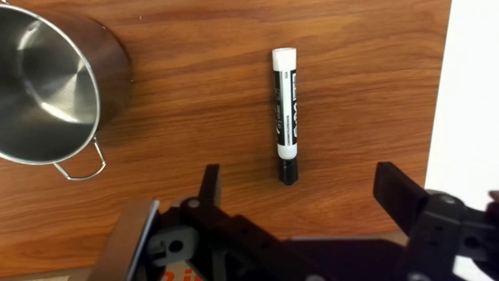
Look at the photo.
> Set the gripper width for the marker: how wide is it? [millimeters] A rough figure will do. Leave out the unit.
19
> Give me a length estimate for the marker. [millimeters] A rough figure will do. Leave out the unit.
125
